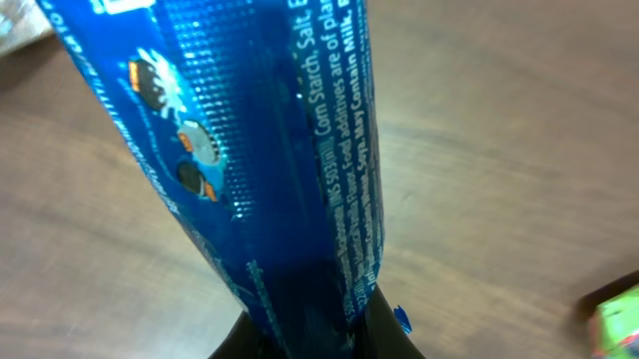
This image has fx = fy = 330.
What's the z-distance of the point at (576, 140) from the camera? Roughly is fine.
The point at (576, 140) sits 31 cm from the camera.
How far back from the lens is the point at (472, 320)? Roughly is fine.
The photo places the point at (472, 320) at a depth of 29 cm.
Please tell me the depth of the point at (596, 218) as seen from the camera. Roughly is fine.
The z-distance from the camera to the point at (596, 218) is 30 cm.
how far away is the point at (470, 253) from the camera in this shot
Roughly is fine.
In camera coordinates, the point at (470, 253) has a depth of 30 cm.
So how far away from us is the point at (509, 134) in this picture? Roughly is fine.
Relative to the camera, the point at (509, 134) sits at a depth of 31 cm.
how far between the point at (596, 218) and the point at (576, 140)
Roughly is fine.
Going straight from the point at (596, 218) to the point at (576, 140) covers 8 cm.
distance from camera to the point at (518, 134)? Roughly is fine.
From the lens, the point at (518, 134) is about 31 cm away.
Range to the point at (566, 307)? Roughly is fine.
The range from the camera to the point at (566, 307) is 30 cm.
